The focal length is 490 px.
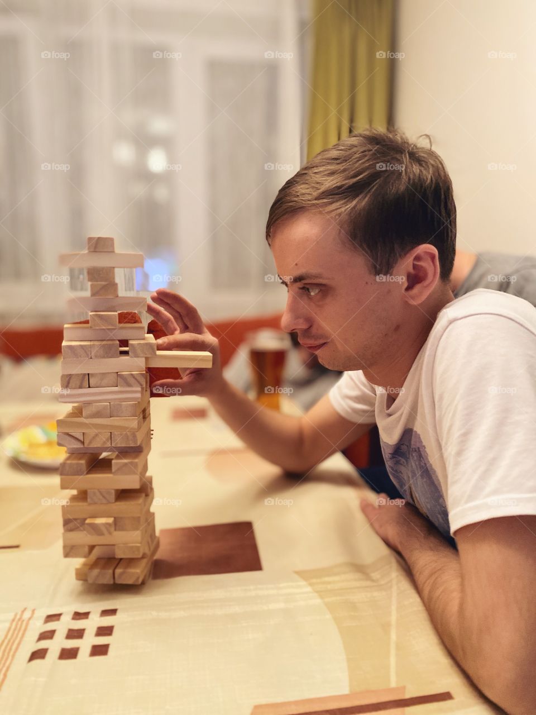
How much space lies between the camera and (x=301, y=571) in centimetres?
67

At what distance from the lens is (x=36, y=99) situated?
7.92ft

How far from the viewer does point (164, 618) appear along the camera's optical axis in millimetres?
578

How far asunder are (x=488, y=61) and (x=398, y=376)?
54cm

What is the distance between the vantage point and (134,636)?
547 mm

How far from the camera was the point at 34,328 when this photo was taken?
211cm

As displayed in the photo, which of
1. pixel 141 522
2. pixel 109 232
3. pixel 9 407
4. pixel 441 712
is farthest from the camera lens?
pixel 109 232

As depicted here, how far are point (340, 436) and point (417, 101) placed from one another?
608mm

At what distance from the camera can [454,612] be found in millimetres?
511

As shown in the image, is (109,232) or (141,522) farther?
(109,232)

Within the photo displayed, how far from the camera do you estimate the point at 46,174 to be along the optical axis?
255cm

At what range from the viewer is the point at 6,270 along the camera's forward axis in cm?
243

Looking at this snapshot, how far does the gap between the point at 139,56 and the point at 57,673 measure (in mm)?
2708

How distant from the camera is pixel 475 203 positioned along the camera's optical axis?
0.80 meters

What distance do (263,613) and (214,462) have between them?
0.46 meters

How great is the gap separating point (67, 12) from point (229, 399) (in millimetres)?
2452

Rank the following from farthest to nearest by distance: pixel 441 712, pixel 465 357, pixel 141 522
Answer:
pixel 141 522 > pixel 465 357 > pixel 441 712

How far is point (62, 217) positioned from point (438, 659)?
253cm

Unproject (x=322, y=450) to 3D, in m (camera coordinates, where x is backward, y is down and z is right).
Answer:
(-0.96, 0.18, 0.11)

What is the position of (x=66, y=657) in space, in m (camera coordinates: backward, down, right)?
(-0.51, 0.31, -0.21)

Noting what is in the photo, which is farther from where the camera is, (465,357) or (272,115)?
(272,115)

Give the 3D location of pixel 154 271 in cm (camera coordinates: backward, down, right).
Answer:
(-108, -19, -25)
